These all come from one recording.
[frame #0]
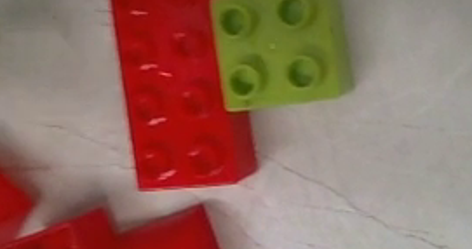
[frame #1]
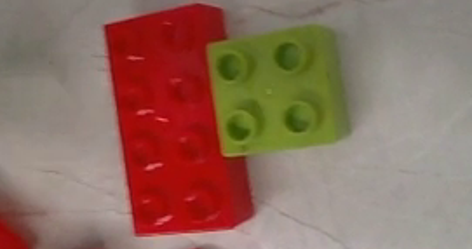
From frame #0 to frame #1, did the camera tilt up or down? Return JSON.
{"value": "up"}
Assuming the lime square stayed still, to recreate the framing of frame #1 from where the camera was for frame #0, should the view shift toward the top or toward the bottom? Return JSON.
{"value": "toward the top"}
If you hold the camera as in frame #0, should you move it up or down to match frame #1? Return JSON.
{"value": "up"}
